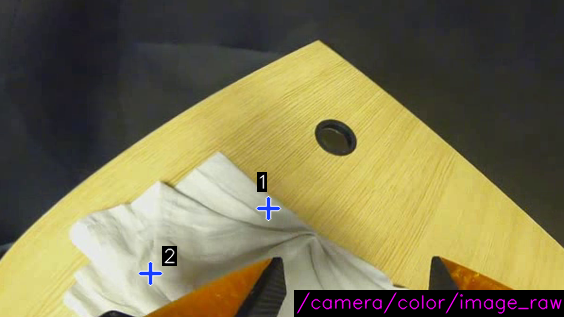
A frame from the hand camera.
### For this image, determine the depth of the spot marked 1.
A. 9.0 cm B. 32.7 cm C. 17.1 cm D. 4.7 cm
B. 32.7 cm

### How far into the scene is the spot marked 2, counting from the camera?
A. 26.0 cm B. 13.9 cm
A. 26.0 cm

